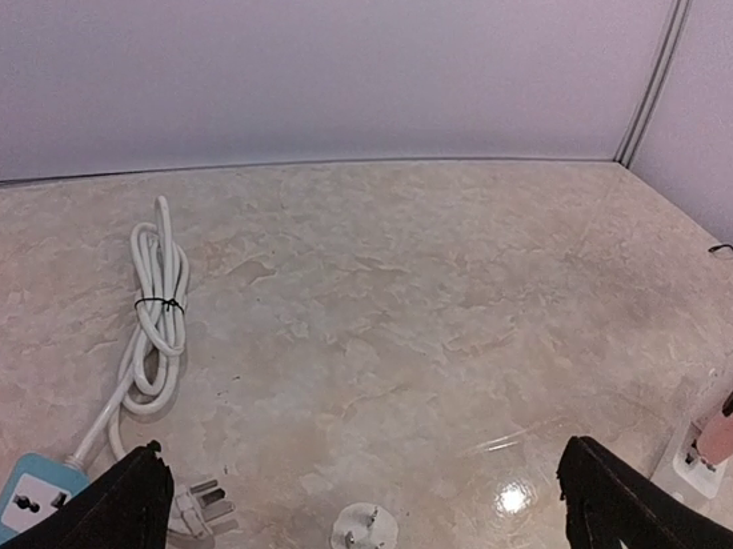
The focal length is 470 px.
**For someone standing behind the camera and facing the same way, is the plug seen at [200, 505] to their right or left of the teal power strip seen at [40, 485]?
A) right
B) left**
A) right

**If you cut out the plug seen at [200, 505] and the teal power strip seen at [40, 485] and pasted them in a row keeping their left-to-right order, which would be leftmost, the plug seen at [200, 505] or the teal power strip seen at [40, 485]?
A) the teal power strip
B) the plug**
A) the teal power strip

